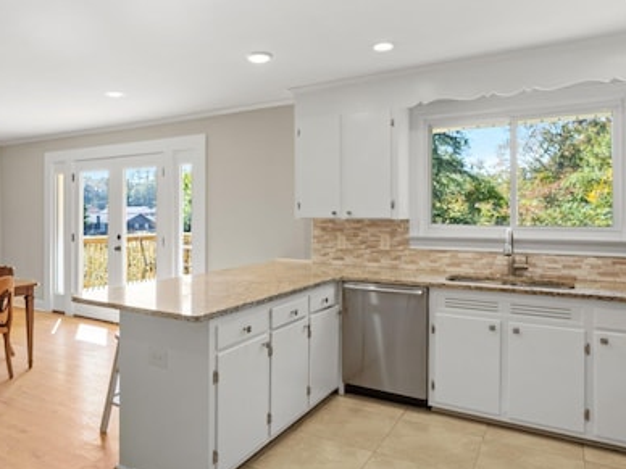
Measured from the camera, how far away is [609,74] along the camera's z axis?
10.0 feet

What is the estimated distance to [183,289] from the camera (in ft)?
8.85

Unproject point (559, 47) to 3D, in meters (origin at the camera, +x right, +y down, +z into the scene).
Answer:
(1.52, -1.17, 3.16)

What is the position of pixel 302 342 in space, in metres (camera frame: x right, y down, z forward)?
(-0.08, 0.66, 2.97)

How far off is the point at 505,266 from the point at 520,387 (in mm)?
893

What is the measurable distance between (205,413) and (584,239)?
8.86ft

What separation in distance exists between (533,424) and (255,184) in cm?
295

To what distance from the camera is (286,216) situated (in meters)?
4.50

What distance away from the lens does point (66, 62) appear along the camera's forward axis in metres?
3.18

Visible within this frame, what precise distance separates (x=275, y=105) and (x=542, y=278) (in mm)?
2652

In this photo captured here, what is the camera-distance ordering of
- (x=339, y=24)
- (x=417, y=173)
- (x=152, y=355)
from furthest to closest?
1. (x=417, y=173)
2. (x=339, y=24)
3. (x=152, y=355)

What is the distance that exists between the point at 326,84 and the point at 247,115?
3.65ft

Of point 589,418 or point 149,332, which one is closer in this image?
point 149,332

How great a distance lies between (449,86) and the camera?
347 centimetres

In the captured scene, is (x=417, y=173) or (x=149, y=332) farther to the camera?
(x=417, y=173)

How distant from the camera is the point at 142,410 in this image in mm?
2321

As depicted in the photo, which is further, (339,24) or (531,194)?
(531,194)

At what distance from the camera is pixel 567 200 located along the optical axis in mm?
3475

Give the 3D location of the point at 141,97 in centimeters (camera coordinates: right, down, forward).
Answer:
(-157, -124, 420)

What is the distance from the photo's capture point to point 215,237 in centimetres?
488

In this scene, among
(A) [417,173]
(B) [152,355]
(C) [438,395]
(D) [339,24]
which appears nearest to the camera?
(B) [152,355]

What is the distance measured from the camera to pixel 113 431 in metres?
2.85

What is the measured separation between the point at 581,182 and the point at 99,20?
321 centimetres
